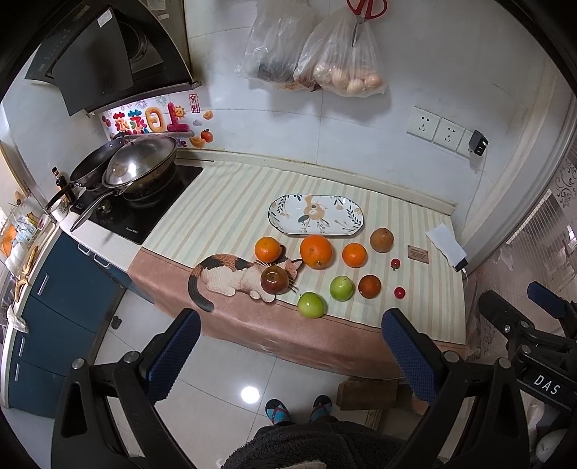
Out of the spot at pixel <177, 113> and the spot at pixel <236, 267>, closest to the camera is the spot at pixel <236, 267>.
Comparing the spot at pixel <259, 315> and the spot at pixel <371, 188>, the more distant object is the spot at pixel <371, 188>.
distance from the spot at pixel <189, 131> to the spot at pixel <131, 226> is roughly 44.5 cm
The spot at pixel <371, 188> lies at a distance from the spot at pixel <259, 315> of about 56.9 cm.
